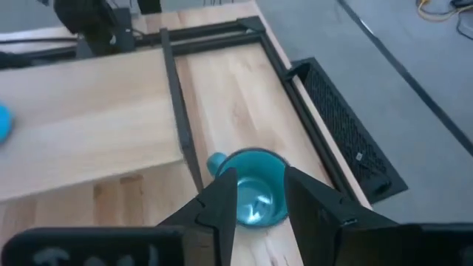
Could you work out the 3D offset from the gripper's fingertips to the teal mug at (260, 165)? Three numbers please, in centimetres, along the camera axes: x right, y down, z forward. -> 2.5, 3.2, 26.5
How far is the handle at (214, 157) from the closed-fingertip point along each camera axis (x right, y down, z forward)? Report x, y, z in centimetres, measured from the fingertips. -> -4.9, 2.3, 30.3
